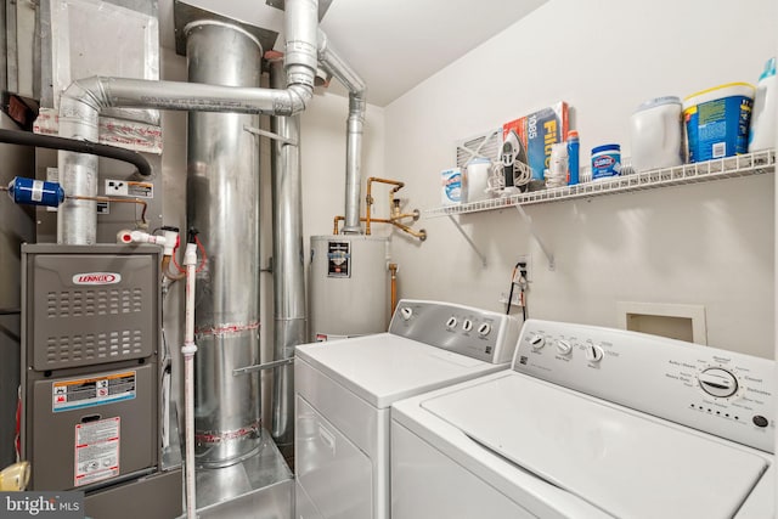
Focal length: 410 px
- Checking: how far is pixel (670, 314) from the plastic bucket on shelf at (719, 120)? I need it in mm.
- 584 mm
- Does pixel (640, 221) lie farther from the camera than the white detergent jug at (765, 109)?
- yes
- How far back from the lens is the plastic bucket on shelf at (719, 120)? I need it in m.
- 1.079 m
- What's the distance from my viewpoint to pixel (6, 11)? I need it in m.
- 1.565 m
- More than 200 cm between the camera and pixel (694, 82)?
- no
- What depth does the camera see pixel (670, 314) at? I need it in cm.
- 130.2 cm
